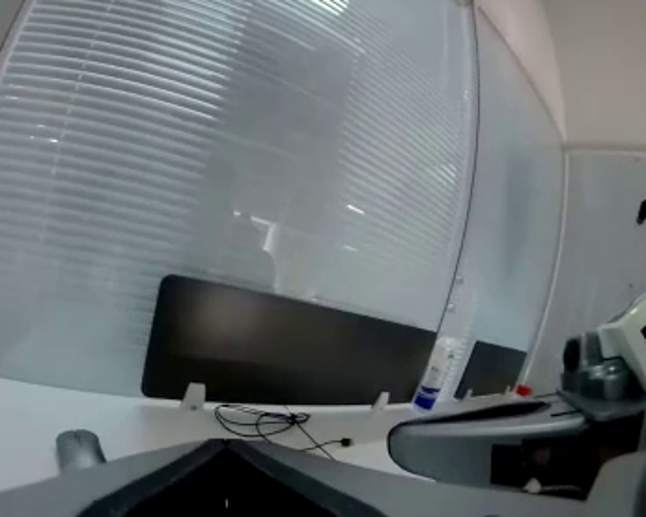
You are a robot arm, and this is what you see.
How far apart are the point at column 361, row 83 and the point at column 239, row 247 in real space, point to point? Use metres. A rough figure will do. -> 0.52 metres.
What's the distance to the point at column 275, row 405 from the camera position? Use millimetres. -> 564 millimetres.
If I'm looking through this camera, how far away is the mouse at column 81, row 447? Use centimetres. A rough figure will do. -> 22 centimetres.
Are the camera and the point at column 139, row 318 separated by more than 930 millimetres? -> No.
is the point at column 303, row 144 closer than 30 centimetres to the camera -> No.
